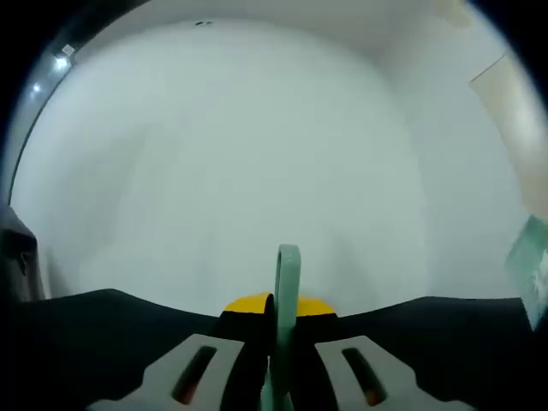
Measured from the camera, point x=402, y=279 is 558 mm away.
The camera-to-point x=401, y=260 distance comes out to 571 mm.
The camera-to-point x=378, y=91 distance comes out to 783 mm.
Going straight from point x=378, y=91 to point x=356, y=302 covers 1108 mm.
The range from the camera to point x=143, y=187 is 422 mm.
